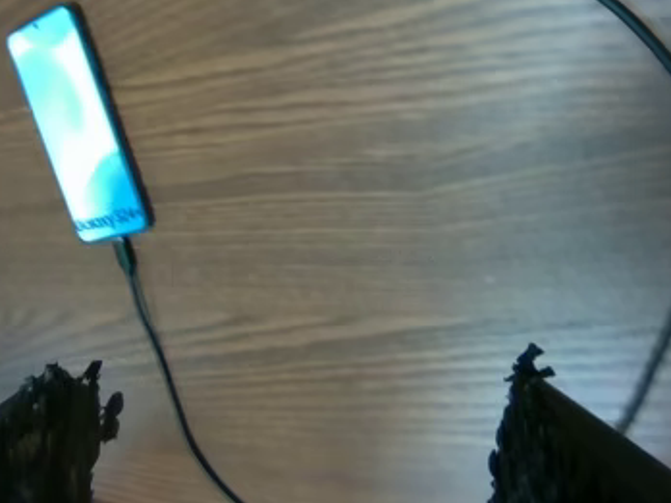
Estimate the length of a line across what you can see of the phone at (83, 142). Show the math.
Physical span ≈ 15.7 cm
Edges: (39, 16), (117, 236)
Span in pixels = √((117 − 39)² + (236 − 16)²) = 233 px
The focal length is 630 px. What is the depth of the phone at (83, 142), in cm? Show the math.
Distance = focal length × physical span ÷ span in pixels = 630 × 15.7 ÷ 233 = 42.5 cm
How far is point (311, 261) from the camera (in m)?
0.370
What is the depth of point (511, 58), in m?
0.286
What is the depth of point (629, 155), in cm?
27.3
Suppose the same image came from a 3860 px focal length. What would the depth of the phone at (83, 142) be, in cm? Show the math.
Distance = focal length × physical span ÷ span in pixels = 3860 × 15.7 ÷ 233 = 260.1 cm
